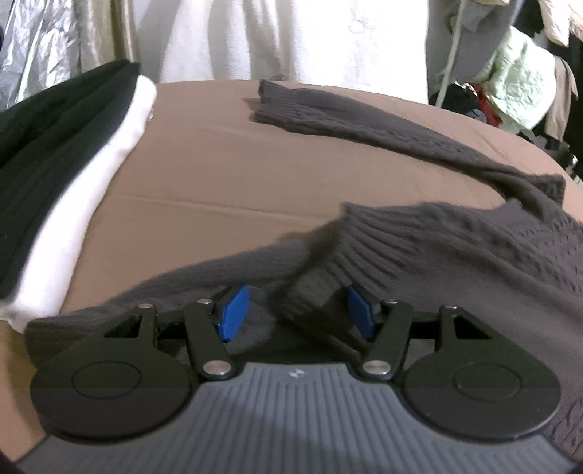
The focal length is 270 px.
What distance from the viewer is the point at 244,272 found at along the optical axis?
155mm

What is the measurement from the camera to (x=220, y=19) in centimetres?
46.5

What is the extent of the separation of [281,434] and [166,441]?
24mm

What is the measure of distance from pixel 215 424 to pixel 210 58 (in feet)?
2.349

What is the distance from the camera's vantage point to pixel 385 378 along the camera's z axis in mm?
60

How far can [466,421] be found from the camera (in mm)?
41

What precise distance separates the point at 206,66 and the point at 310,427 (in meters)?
0.725

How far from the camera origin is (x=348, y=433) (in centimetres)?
4.4

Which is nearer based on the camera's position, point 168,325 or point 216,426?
point 216,426

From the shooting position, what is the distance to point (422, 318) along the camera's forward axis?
0.092m

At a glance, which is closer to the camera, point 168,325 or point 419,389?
point 419,389

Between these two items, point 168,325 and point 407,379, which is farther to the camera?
point 168,325

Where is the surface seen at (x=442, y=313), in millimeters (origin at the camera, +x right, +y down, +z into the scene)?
(54, 27, 88)

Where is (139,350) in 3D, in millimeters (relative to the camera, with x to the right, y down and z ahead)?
(-45, 31, 64)

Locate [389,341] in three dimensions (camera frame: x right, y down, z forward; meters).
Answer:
(0.028, 0.031, 0.076)

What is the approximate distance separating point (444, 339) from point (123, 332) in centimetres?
10.8

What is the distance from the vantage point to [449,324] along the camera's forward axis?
81 mm

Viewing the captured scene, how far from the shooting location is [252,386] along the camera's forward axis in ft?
0.189

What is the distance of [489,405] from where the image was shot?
4.3 cm

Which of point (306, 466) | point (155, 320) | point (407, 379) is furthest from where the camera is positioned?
point (155, 320)

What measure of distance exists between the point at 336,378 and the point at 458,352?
0.119ft

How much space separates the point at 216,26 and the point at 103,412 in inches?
28.20

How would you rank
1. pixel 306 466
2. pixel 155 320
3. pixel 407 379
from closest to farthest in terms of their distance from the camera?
pixel 306 466, pixel 407 379, pixel 155 320
